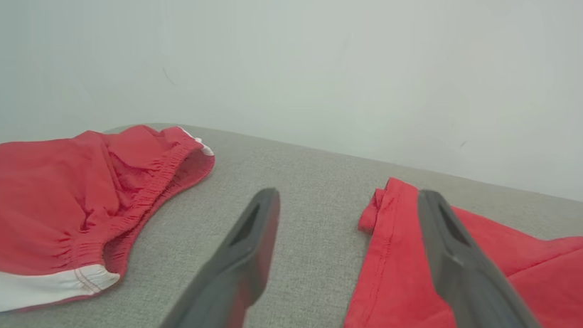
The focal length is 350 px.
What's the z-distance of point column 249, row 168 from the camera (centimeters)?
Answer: Point column 249, row 168 sits about 42.3 centimeters away.
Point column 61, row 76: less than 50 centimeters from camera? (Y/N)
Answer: N.
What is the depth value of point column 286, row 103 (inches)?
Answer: Maybe 26.9 inches.
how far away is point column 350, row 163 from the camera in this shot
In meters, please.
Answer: Its depth is about 0.468 meters.
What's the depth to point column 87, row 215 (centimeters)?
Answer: Its depth is about 30.2 centimeters.
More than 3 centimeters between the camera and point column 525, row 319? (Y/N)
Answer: Y.
